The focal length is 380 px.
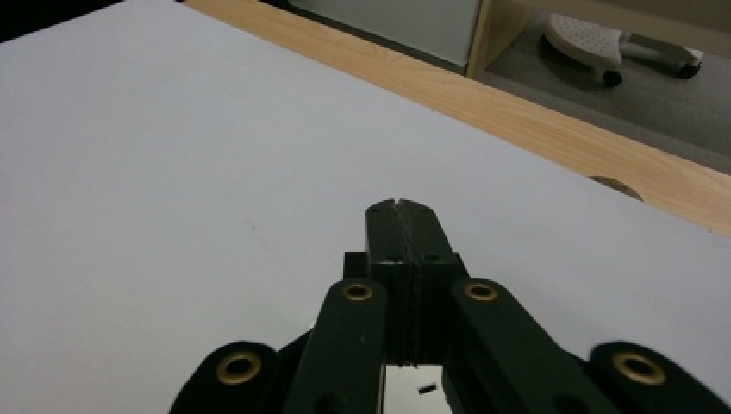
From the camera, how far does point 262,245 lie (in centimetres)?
22.2

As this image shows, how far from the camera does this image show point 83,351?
0.594 feet

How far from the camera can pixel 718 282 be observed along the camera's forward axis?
0.210 metres

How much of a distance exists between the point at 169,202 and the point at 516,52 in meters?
1.729

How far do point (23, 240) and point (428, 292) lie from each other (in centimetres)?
26.2

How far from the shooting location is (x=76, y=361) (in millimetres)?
178

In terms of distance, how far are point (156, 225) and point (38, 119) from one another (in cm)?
16.9

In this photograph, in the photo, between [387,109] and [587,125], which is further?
[587,125]

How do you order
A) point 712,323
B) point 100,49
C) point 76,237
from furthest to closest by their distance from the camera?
point 100,49 → point 76,237 → point 712,323

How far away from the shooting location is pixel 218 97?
32.0cm

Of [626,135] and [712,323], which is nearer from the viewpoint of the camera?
[712,323]

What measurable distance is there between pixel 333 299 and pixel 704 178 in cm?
35.1

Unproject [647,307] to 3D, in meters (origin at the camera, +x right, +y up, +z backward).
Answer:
(0.152, -0.054, -0.199)

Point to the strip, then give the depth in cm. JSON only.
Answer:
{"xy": [428, 388], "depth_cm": 14.9}

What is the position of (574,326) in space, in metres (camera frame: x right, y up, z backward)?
(0.109, -0.061, -0.192)

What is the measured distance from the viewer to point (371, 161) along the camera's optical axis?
0.270 metres

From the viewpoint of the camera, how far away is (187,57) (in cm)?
36.2

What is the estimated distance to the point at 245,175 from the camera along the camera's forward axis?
26.0cm
